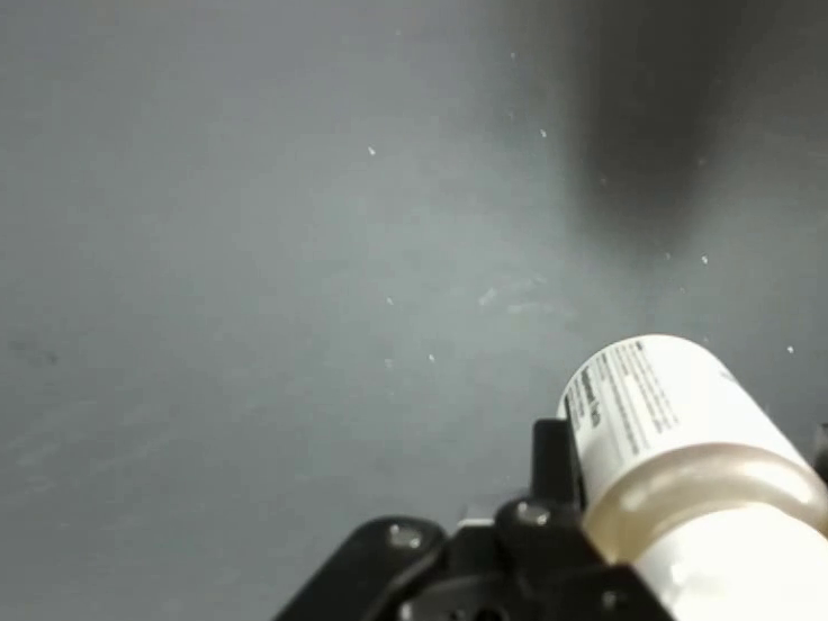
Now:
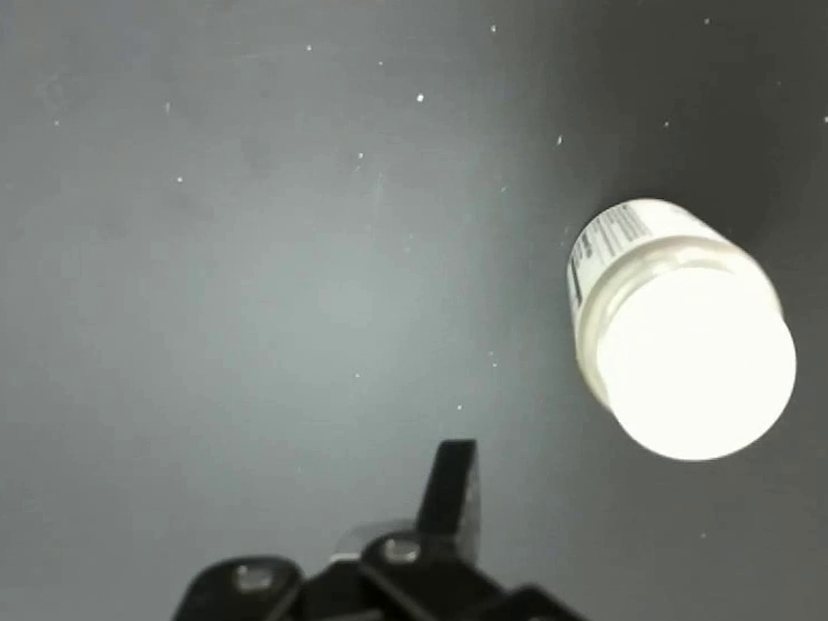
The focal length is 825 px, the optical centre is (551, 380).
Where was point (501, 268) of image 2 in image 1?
out of view
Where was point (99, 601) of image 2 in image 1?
out of view
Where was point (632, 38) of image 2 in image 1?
out of view
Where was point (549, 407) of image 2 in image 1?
out of view
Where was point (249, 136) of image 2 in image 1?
hidden
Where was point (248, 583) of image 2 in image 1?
on the gripper
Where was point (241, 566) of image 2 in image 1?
on the gripper
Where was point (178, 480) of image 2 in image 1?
out of view
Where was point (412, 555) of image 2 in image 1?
on the gripper
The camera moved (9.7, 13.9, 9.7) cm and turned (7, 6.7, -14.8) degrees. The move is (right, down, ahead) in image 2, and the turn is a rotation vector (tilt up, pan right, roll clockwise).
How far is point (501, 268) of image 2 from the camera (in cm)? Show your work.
In image 1: out of view, so can't triangulate
Estimated depth ≈ 27.8 cm
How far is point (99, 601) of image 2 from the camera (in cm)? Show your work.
In image 1: out of view, so can't triangulate
Estimated depth ≈ 32.0 cm
